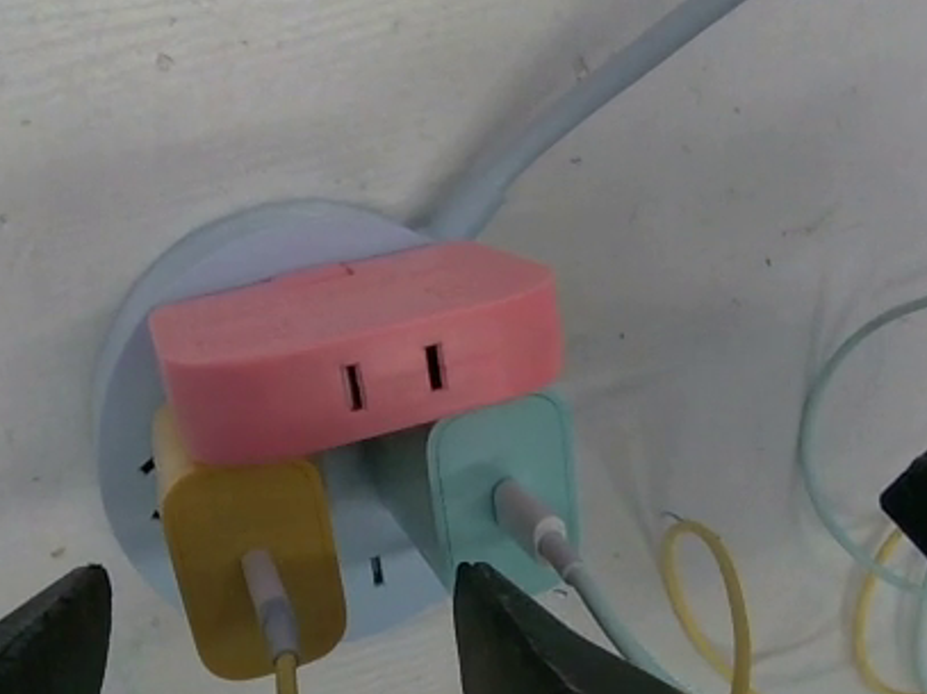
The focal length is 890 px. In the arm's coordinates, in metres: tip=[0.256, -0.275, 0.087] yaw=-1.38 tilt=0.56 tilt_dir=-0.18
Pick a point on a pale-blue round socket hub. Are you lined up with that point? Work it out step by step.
Pale-blue round socket hub: at (276, 240)
Going straight down, the gripper lands at: (284, 576)
Gap right in the picture ≈ 0.009 m
Gap up in the picture ≈ 0.049 m
Picture right, in the arm's axes = (cos(yaw), sin(yaw)) = (cos(-1.38), sin(-1.38)) = (0.190, -0.982)
Picture up, in the arm's axes = (-sin(yaw), cos(yaw)) = (0.982, 0.190)
Move = gap right × picture right + gap up × picture up = 0.009 × (0.190, -0.982) + 0.049 × (0.982, 0.190) = (0.050, 0.000) m
Target = tip + move = (0.256, -0.275) + (0.050, 0.000) = (0.306, -0.275) m
Length of the move = √(0.050² + 0.000²) = 0.050 m
Lined up (within 0.02 m)? 0.050 ≥ 0.02, so no
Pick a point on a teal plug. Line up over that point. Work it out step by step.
Teal plug: at (438, 474)
Going straight down, the gripper lands at: (284, 576)
Gap right in the picture ≈ 0.028 m
Gap up in the picture ≈ 0.014 m
Picture right, in the arm's axes = (cos(yaw), sin(yaw)) = (cos(-1.38), sin(-1.38)) = (0.190, -0.982)
Picture up, in the arm's axes = (-sin(yaw), cos(yaw)) = (0.982, 0.190)
Move = gap right × picture right + gap up × picture up = 0.028 × (0.190, -0.982) + 0.014 × (0.982, 0.190) = (0.019, -0.025) m
Target = tip + move = (0.256, -0.275) + (0.019, -0.025) = (0.275, -0.300) m
Length of the move = √(0.019² + (-0.025)²) = 0.031 m
Already lined up (within 0.02 m)? 0.031 ≥ 0.02, so no
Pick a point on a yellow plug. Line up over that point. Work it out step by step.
Yellow plug: at (224, 513)
Going straight down, the gripper lands at: (284, 576)
Gap right in the picture ≈ -0.010 m
Gap up in the picture ≈ 0.011 m
Picture right, in the arm's axes = (cos(yaw), sin(yaw)) = (cos(-1.38), sin(-1.38)) = (0.190, -0.982)
Picture up, in the arm's axes = (-sin(yaw), cos(yaw)) = (0.982, 0.190)
Move = gap right × picture right + gap up × picture up = -0.010 × (0.190, -0.982) + 0.011 × (0.982, 0.190) = (0.009, 0.012) m
Target = tip + move = (0.256, -0.275) + (0.009, 0.012) = (0.265, -0.263) m
Length of the move = √(0.009² + 0.012²) = 0.015 m
Already lined up (within 0.02 m)? 0.015 < 0.02, so yes
